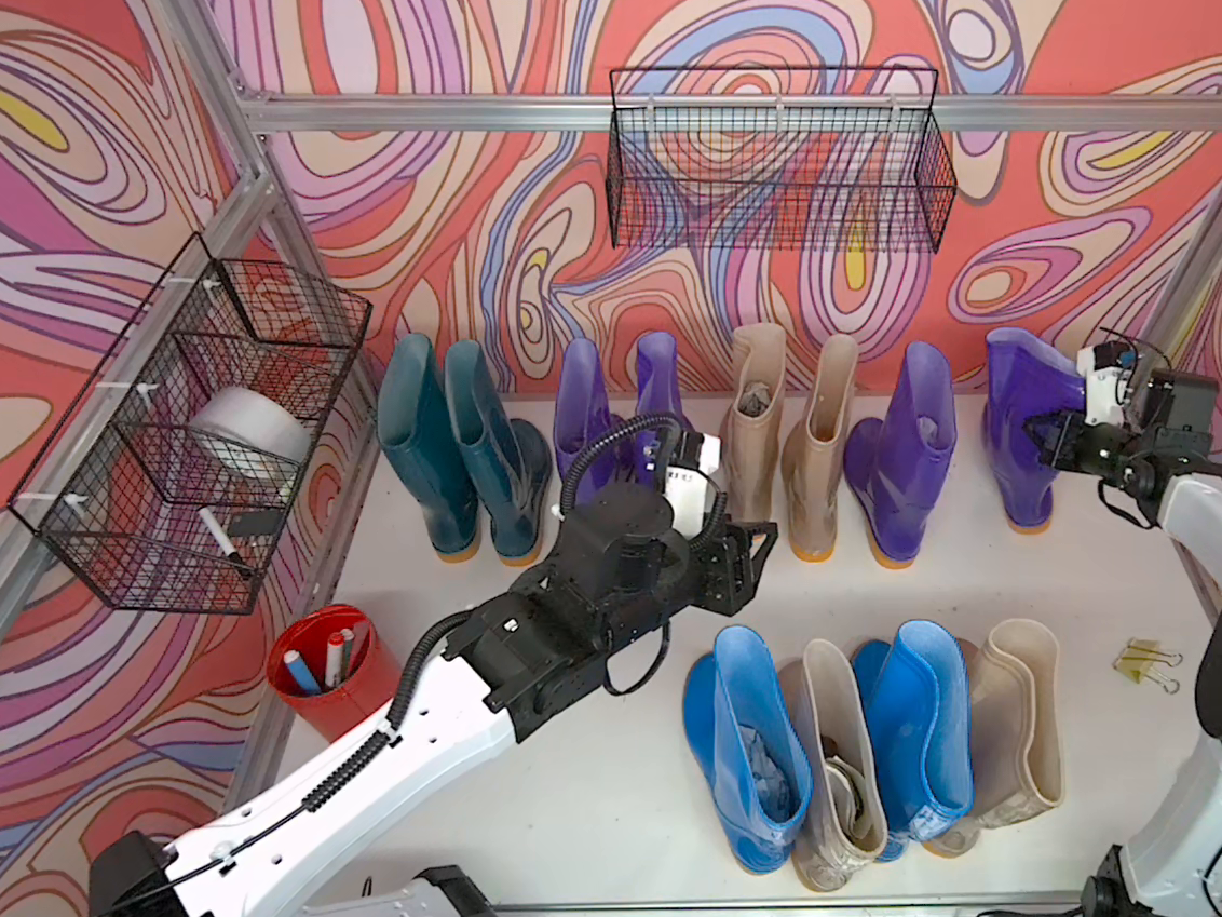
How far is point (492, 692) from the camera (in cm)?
48.1
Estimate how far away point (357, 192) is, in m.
0.995
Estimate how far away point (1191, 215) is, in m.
1.037
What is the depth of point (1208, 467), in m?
0.716
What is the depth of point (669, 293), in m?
1.138
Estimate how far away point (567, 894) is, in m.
0.785
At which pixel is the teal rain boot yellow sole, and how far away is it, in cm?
(425, 452), 83.4 cm
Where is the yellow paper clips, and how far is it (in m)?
(1148, 653), 0.932 m
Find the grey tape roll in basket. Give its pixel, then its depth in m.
(256, 431), 0.745 m
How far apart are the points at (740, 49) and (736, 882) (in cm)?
89.2
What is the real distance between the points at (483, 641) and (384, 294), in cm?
78.0
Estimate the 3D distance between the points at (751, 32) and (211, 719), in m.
0.963
